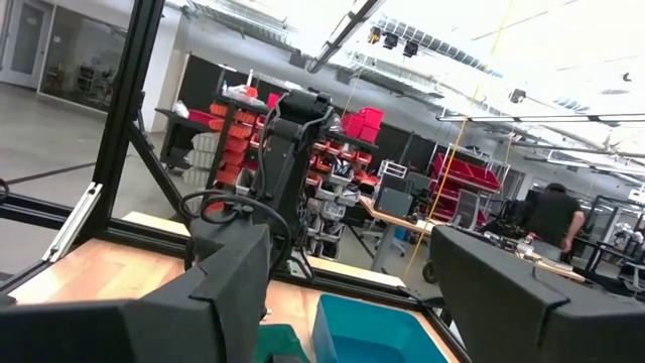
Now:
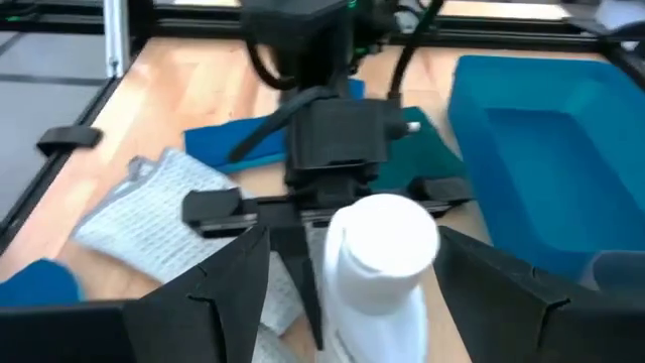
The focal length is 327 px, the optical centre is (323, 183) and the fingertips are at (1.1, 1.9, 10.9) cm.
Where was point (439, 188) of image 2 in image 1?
[281, 360]
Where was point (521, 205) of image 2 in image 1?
out of view
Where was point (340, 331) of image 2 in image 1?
out of view
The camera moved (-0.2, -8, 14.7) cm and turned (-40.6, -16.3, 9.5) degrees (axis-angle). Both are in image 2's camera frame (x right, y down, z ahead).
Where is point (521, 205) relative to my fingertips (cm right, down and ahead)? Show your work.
Match in image 1: out of view, so can't triangulate
Estimated depth ≈ 24.7 cm
Right of the camera = (x - centre x) * depth / focal length = (521 - 323) * 24.7 / 327 = 15.0 cm
Down from the camera = (y - centre y) * depth / focal length = (205 - 183) * 24.7 / 327 = 1.7 cm
Offset = (right, down, depth) - fingertips = (15.0, 1.7, 24.7) - (1.1, 1.9, 10.9) = (13.9, -0.2, 13.8) cm
Between the fingers? no
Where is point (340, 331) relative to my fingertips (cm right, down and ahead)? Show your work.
Match in image 1: out of view, so can't triangulate
Estimated depth ≈ 10.9 cm
Right of the camera = (x - centre x) * depth / focal length = (340 - 323) * 10.9 / 327 = 0.6 cm
Down from the camera = (y - centre y) * depth / focal length = (331 - 183) * 10.9 / 327 = 4.9 cm
Offset = (right, down, depth) - fingertips = (0.6, 4.9, 10.9) - (1.1, 1.9, 10.9) = (-0.5, 3.0, 0.0) cm
Between the fingers? no
